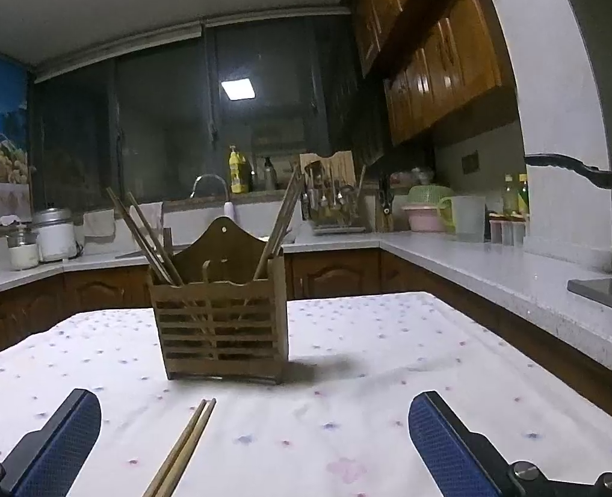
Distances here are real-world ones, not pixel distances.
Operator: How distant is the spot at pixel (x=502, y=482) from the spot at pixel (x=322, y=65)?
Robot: Just about 2.388 m.
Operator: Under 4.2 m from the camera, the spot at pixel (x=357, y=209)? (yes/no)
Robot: Yes
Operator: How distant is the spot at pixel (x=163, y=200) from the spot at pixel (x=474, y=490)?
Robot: About 2.295 m, straight-line.
